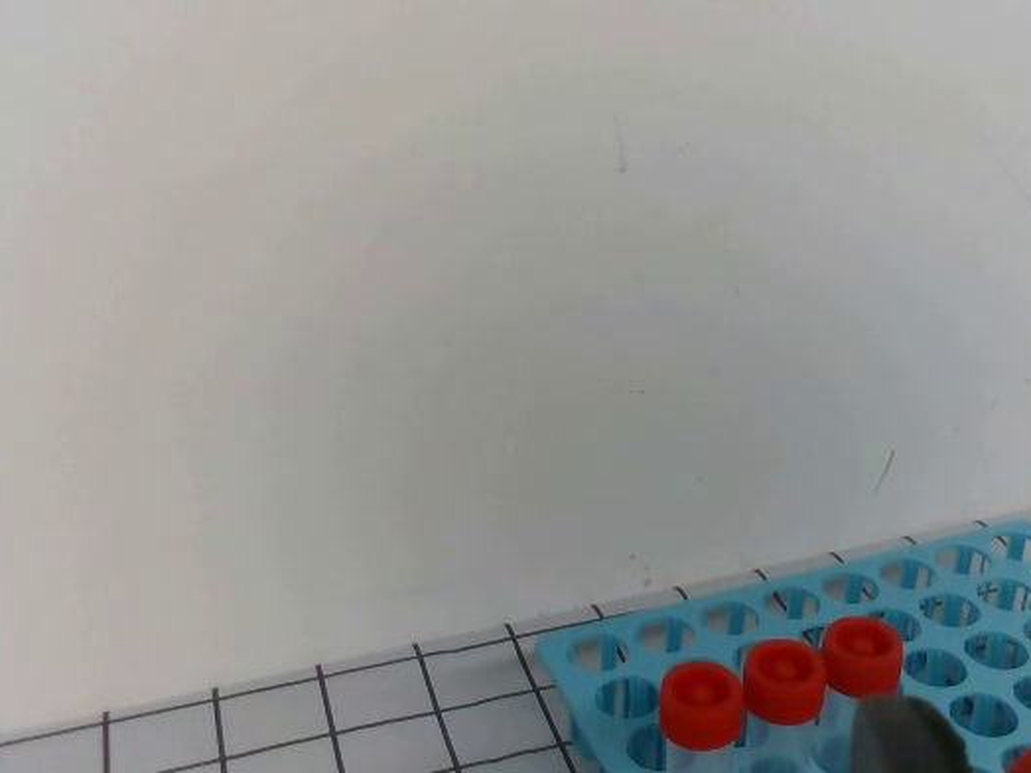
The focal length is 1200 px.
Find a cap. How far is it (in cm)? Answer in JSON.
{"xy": [702, 704], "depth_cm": 43.4}
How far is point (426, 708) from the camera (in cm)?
60.7
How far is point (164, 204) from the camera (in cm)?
48.2
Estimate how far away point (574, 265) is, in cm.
55.5
